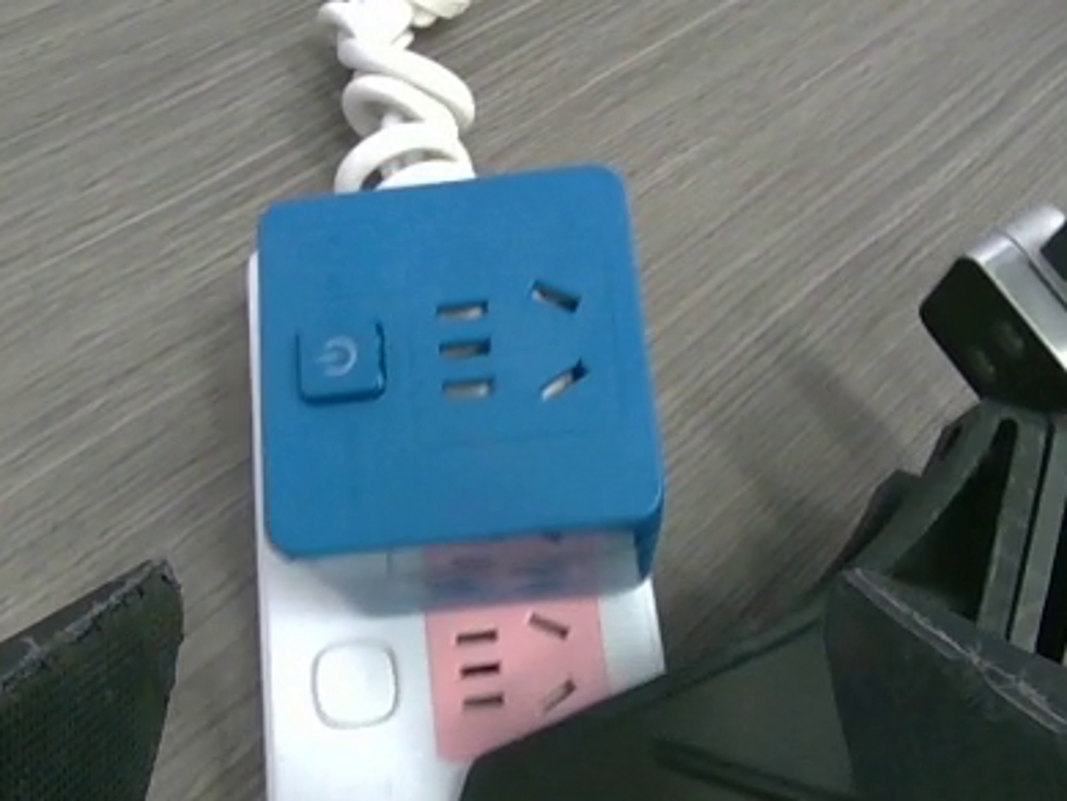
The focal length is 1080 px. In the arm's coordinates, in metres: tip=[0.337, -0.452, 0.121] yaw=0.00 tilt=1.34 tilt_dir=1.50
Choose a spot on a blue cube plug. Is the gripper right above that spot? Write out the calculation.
Blue cube plug: at (459, 443)
Going straight down, the gripper lands at: (424, 703)
Offset right in the picture ≈ -0.007 m (as if seen from straight overhead; perspective puts the point's pixel right of the landing spot)
Offset up in the picture ≈ 0.024 m
Picture right, in the arm's axes = (cos(yaw), sin(yaw)) = (cos(0.00), sin(0.00)) = (1.000, 0.000)
Picture up, in the arm's axes = (-sin(yaw), cos(yaw)) = (0.000, 1.000)
Move = offset right × picture right + offset up × picture up = -0.007 × (1.000, 0.000) + 0.024 × (0.000, 1.000) = (-0.007, 0.024) m
Target = tip + move = (0.337, -0.452) + (-0.007, 0.024) = (0.330, -0.428) m
Length of the move = √((-0.007)² + 0.024²) = 0.025 m
Lined up (within 0.02 m)? 0.025 ≥ 0.02, so no
